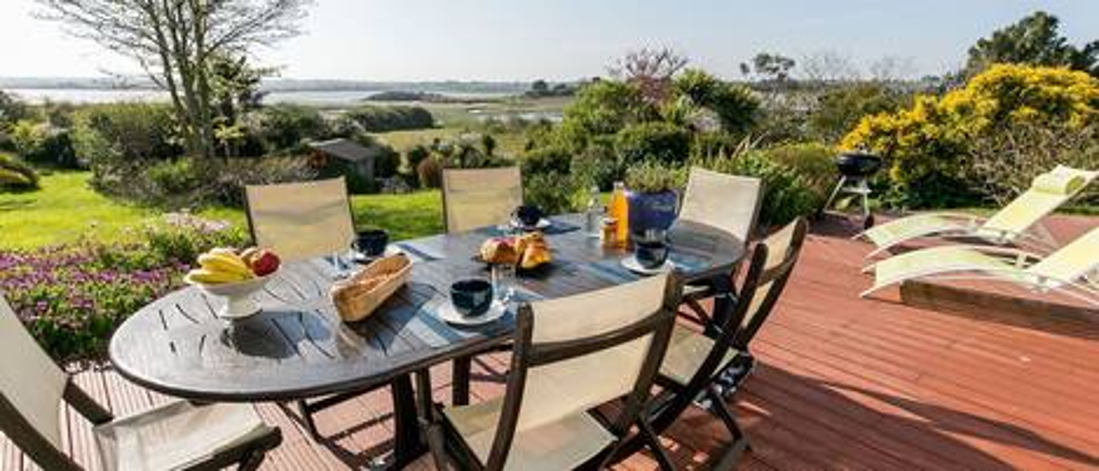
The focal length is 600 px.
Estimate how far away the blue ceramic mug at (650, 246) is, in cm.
231.2
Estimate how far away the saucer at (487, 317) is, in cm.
182.8
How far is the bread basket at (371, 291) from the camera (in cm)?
183.5
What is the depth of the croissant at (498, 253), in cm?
223.0
